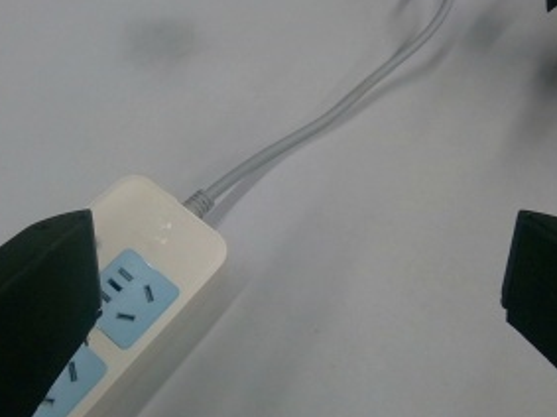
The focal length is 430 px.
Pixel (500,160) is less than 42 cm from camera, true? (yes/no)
Yes
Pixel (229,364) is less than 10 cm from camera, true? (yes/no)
No
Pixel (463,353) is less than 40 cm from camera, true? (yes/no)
Yes
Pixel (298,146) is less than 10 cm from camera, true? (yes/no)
No
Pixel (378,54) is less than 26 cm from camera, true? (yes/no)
No
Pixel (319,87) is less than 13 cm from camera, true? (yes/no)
No
